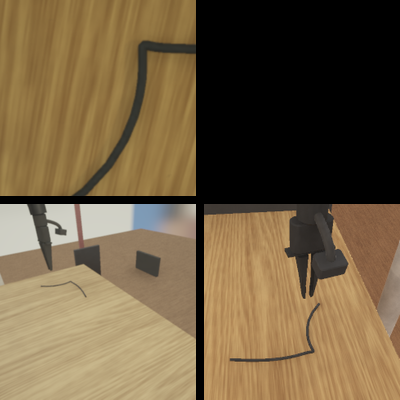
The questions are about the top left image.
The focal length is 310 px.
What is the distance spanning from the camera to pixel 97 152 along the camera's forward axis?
0.722 feet

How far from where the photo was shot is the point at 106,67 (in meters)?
0.211

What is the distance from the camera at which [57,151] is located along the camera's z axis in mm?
222

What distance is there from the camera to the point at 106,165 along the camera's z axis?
215 millimetres

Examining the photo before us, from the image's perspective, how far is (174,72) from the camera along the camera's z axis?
0.208m

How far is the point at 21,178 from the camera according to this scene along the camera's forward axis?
22.7cm
